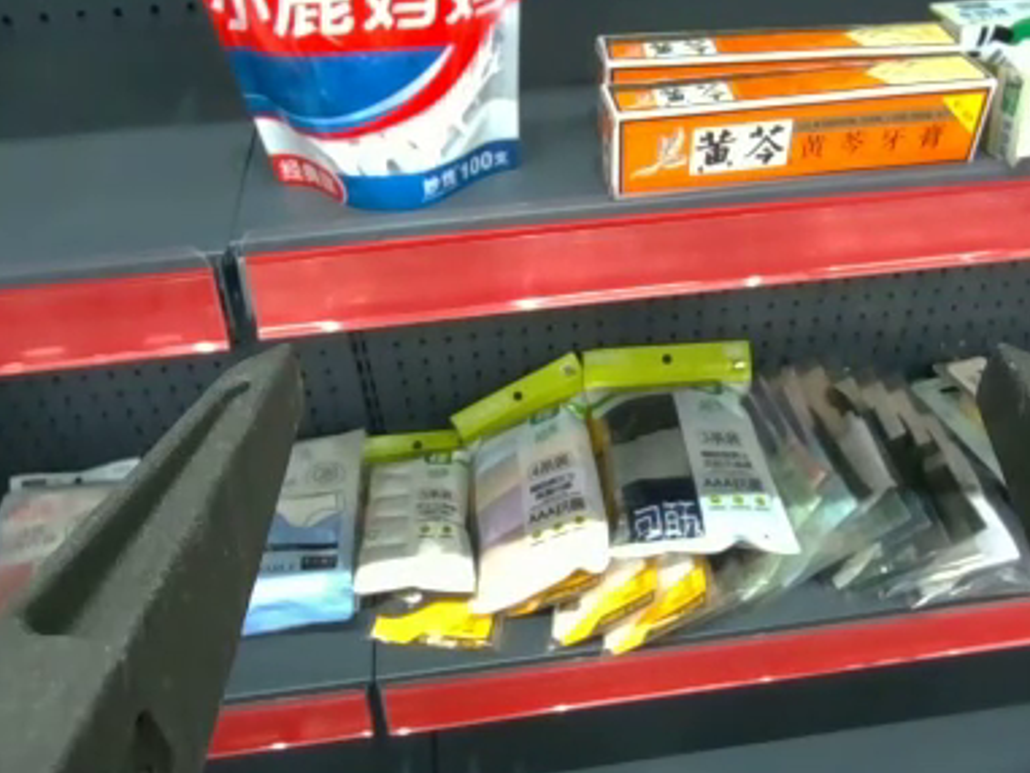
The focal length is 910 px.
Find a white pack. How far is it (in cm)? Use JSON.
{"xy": [417, 552], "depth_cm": 74.2}
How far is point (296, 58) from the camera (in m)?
0.391
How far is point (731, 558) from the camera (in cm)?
72.0
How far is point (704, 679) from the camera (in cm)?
72.2
